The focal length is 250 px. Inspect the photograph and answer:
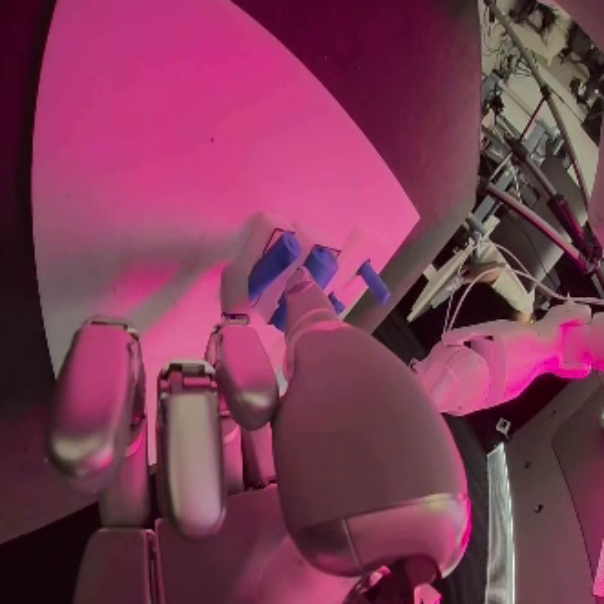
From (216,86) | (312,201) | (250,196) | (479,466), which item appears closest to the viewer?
(216,86)

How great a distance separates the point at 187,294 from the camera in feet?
0.448

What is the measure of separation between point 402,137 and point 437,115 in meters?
0.056

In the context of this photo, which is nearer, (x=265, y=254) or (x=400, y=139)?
(x=265, y=254)

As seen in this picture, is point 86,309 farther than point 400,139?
No

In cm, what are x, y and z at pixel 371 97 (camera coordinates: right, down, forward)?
(4.4, -10.3, 13.4)

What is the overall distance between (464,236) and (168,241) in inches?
67.57

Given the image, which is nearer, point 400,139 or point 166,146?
point 166,146

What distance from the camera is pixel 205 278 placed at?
0.456ft

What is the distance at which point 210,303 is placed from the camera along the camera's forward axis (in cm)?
15.7

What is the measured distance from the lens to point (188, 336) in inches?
6.39

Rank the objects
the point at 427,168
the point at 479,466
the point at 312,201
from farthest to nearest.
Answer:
the point at 479,466
the point at 427,168
the point at 312,201

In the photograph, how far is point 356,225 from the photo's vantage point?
220 millimetres

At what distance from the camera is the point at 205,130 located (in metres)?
0.087

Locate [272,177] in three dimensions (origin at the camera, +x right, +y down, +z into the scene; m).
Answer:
(-0.015, -0.054, 0.126)

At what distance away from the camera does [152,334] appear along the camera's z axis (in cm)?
13.4

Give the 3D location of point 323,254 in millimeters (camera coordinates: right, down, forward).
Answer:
(15, -26, 168)

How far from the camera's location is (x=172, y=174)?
8.8 centimetres

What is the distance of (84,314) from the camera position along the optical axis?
0.299ft

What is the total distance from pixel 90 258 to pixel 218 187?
6.3cm

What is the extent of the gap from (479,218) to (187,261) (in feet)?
4.633

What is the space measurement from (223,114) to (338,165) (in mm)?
86
